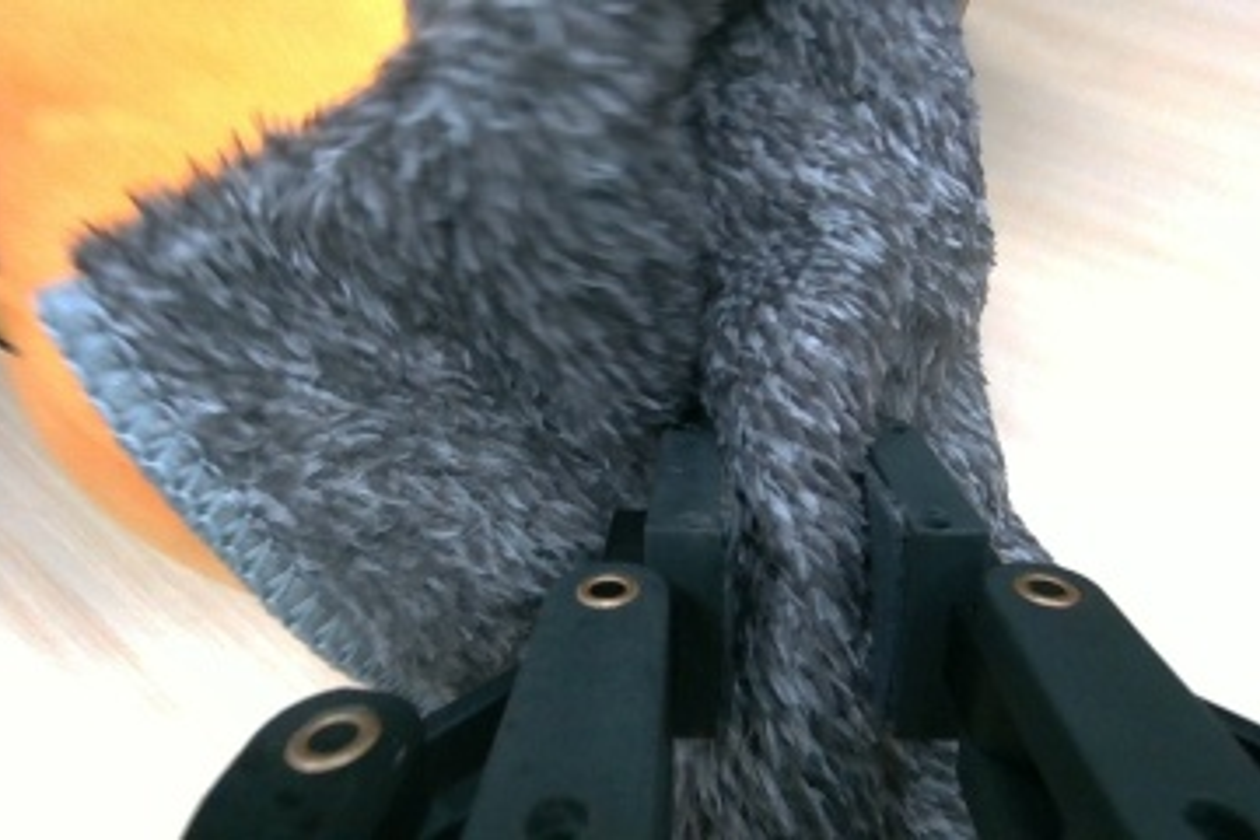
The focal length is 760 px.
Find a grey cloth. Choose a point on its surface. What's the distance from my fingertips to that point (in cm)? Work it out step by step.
Where the fingertips would meet: at (776, 463), depth ≈ 11.2 cm
Grey cloth: at (789, 435), depth ≈ 8.3 cm
Ahead = object depth - fingertip depth = 8.3 - 11.2 = -2.9 cm
Right of the fingertips ≈ -0.1 cm
Down from the fingertips ≈ -0.5 cm
Total distance = sqrt(ahead^2 + right^2 + down^2) = sqrt((-2.9)^2 + (-0.1)^2 + (-0.5)^2) = 2.9 cm
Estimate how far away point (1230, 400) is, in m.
0.192
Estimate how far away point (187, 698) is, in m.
0.161
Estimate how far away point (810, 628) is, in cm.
7.7
